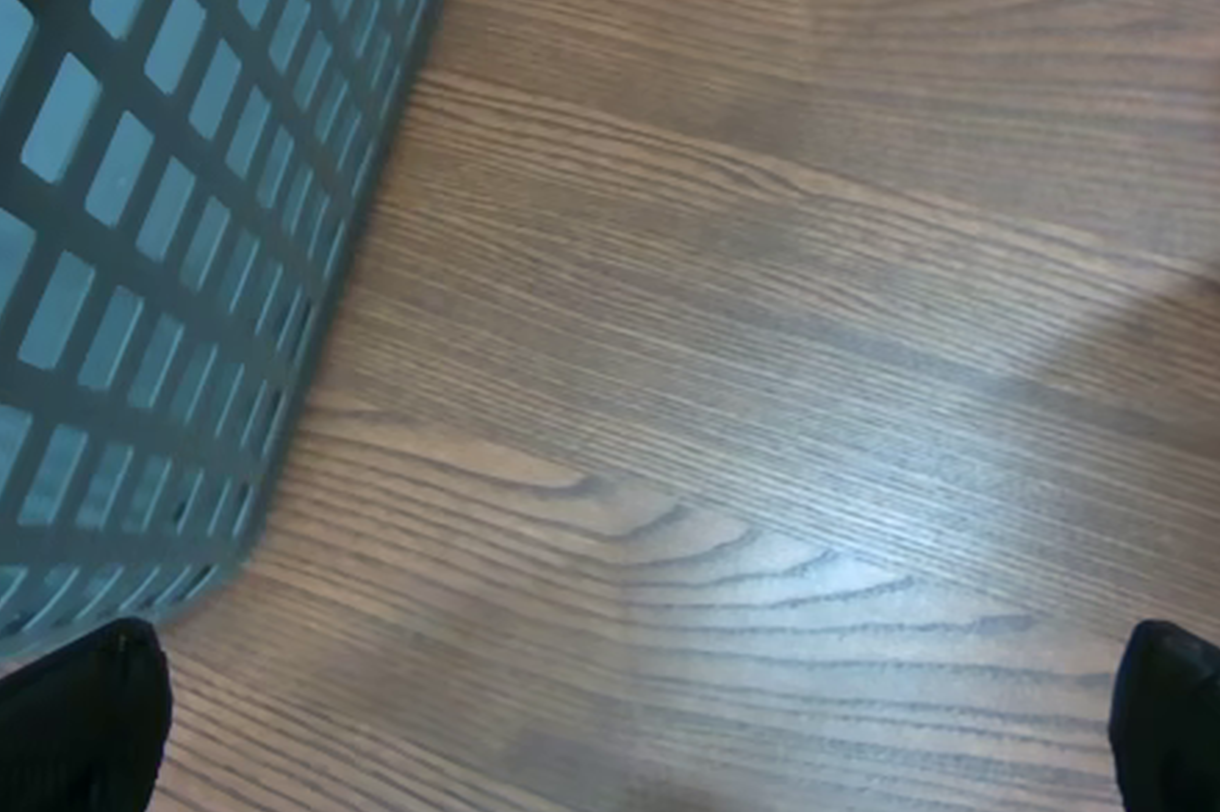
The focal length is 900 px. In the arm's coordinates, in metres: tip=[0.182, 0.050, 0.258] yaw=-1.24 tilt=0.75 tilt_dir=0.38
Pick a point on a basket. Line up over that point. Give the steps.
Basket: pixel (81, 48)
Spot straight below the gripper: (649, 641)
Gap right in the image ≈ -0.115 m
Gap up in the image ≈ 0.118 m
Image right, in the arm's axes = (cos(yaw), sin(yaw)) = (cos(-1.24), sin(-1.24)) = (0.325, -0.946)
Image up, in the arm's axes = (-sin(yaw), cos(yaw)) = (0.946, 0.325)
Move = gap right × image right + gap up × image up = -0.115 × (0.325, -0.946) + 0.118 × (0.946, 0.325) = (0.074, 0.147) m
Goal = tip + move = (0.182, 0.050) + (0.074, 0.147) = (0.256, 0.197) m
Length of the move = √(0.074² + 0.147²) = 0.165 m
Lined up to begin with (within 0.02 m)? 0.165 ≥ 0.02, so no
